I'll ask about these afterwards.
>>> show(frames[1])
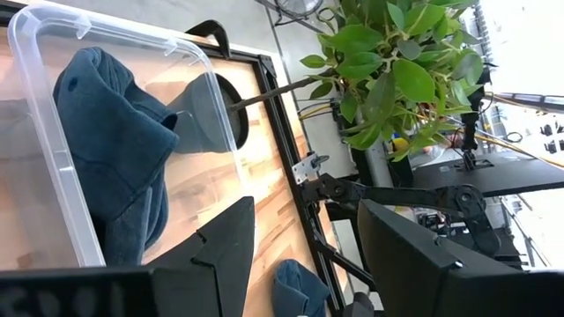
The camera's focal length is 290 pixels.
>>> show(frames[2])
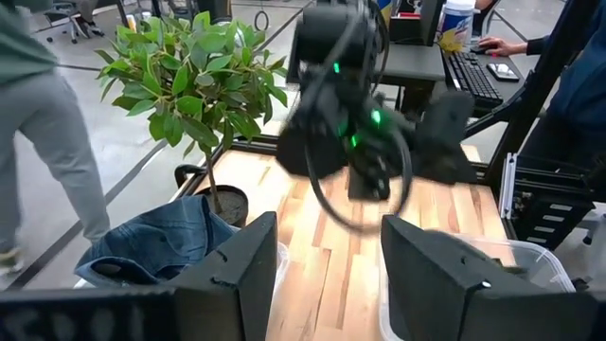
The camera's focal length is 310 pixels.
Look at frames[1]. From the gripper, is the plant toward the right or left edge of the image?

right

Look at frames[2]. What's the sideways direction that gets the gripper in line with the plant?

left

